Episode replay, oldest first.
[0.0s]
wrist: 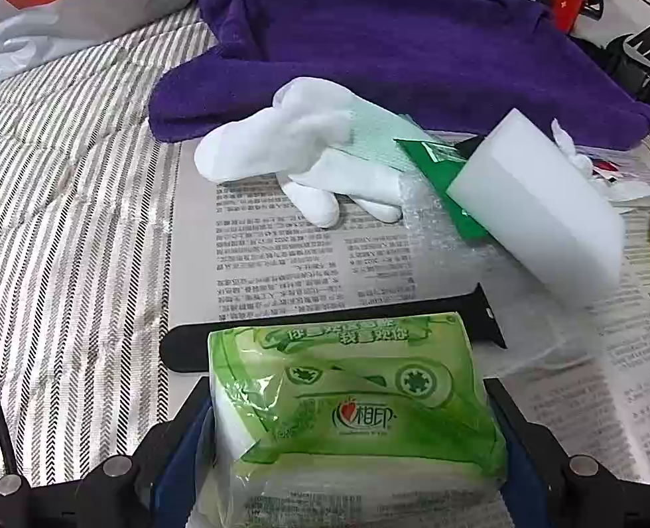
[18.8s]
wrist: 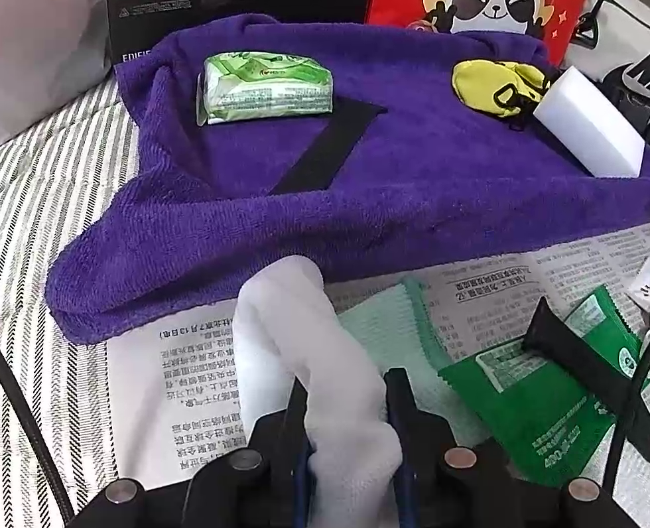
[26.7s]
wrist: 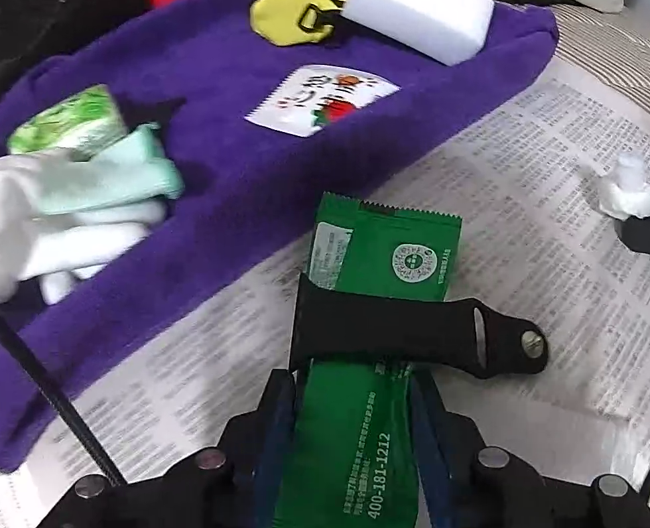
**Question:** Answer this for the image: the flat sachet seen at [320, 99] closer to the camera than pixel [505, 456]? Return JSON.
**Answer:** {"estimate": false}

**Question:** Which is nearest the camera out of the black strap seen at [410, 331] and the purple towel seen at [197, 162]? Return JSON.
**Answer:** {"estimate": "black strap"}

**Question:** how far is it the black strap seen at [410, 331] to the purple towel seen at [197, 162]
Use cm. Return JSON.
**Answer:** {"estimate_cm": 13.3}

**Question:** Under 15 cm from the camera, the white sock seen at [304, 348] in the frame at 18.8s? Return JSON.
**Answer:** {"estimate": true}

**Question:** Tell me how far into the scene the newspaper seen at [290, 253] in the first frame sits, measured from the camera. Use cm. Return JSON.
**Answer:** {"estimate_cm": 17.7}

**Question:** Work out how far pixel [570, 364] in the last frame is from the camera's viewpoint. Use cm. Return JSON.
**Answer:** {"estimate_cm": 12.9}

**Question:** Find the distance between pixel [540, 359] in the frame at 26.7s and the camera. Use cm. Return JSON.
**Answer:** {"estimate_cm": 12.7}

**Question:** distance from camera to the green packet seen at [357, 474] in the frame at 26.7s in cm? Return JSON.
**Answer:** {"estimate_cm": 10.5}

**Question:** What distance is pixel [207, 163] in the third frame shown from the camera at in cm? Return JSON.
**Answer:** {"estimate_cm": 19.0}

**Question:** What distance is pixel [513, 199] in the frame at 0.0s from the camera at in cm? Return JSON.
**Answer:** {"estimate_cm": 14.8}

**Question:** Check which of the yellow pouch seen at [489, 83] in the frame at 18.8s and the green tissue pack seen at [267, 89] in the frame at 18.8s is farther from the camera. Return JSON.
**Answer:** {"estimate": "yellow pouch"}

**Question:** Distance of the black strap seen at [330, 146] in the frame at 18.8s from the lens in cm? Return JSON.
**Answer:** {"estimate_cm": 21.7}

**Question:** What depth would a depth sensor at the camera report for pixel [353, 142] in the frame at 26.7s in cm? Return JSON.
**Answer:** {"estimate_cm": 15.2}

